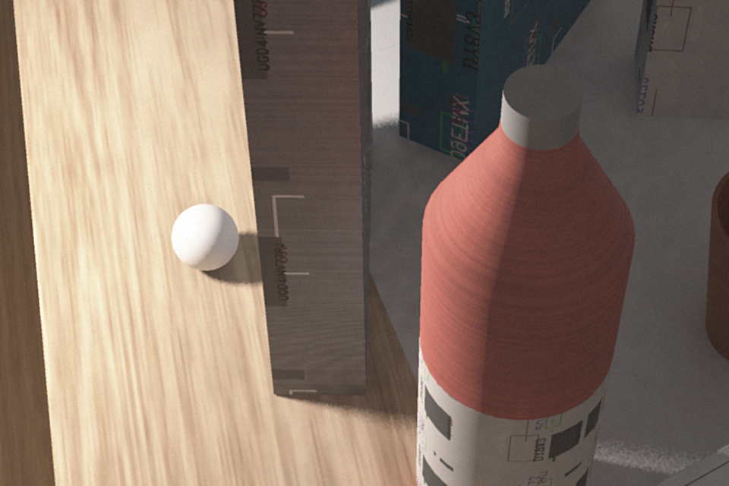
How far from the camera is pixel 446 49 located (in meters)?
0.910

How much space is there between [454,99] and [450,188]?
326 millimetres

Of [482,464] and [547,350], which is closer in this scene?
[547,350]

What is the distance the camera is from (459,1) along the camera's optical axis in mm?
876

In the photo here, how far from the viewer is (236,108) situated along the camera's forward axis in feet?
3.309

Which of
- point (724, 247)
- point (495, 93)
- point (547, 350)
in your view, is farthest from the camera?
point (495, 93)

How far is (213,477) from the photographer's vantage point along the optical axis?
826 mm

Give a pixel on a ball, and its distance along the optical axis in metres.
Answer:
(205, 237), 0.890 metres

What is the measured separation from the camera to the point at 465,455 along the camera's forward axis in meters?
0.696

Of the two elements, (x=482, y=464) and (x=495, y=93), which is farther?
(x=495, y=93)

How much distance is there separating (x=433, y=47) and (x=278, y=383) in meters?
0.225

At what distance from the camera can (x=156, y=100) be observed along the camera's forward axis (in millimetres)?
1014

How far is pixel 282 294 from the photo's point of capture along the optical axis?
789 millimetres

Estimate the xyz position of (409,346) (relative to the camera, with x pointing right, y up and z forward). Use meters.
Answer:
(0.026, -0.060, 0.880)

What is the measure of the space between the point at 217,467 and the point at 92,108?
29.6cm

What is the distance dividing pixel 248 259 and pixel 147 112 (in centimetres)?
14.6

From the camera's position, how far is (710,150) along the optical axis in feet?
3.208

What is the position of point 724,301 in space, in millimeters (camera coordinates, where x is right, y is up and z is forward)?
(197, -32, 833)
